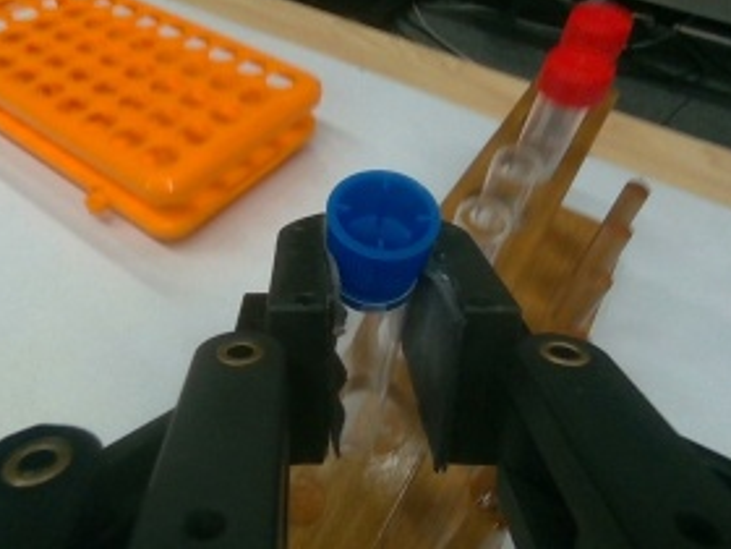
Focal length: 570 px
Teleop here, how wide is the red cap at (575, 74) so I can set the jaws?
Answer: Around 20 mm, I'd say.
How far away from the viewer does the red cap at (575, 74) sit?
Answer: The camera is 170 mm from the red cap at (575, 74).
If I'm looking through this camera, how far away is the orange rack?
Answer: Close to 294 mm.
